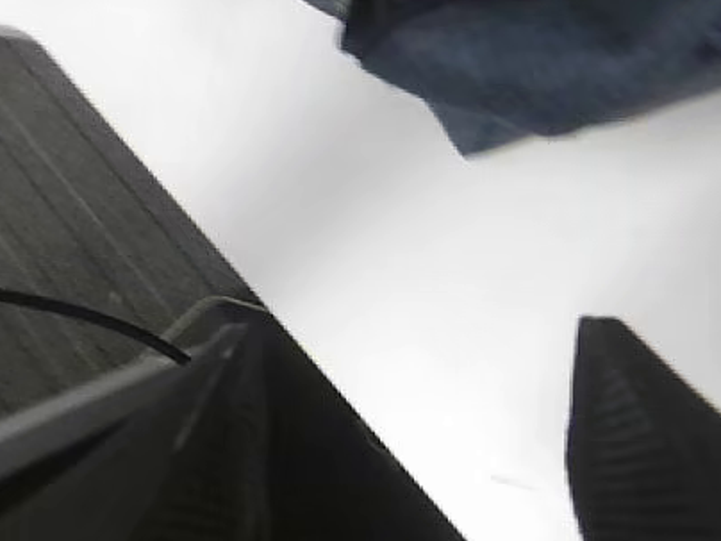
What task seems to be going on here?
The gripper may be about to handle the dark blue cloth-like item, though the exact task isn't clear.

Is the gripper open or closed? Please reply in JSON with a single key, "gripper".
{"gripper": "open"}

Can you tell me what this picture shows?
A close-up view past dark ridged gripper fingers shows a bright white surface with a dark blue, fabric-like item at the top and a dark grooved surface with a black cable on the left.

The point at (563, 66) closer than 28 cm to the lens?
Yes

